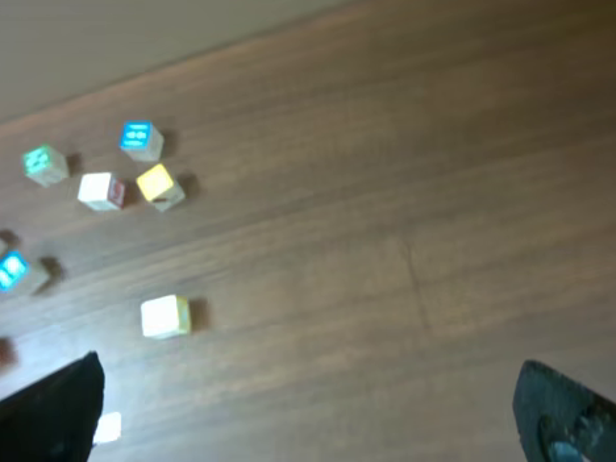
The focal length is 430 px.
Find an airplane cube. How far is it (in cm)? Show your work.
Location: (162, 191)
Opposite edges: (149, 171), (172, 205)
Span in the image = sqrt((172 - 149)^2 + (205 - 171)^2) = 41 px
Physical span ≈ 4.0 cm
Depth = focal length * physical span / span in the image = 430 * 4.0 / 41 = 42.0 cm
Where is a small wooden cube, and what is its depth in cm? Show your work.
Location: (45, 163)
Opposite edges: (36, 148), (54, 183)
Span in the image = sqrt((54 - 36)^2 + (183 - 148)^2) = 39 px
Physical span ≈ 4.1 cm
Depth = focal length * physical span / span in the image = 430 * 4.1 / 39 = 45.2 cm
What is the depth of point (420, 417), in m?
0.339
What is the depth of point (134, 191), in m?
0.460
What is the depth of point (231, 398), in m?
0.367
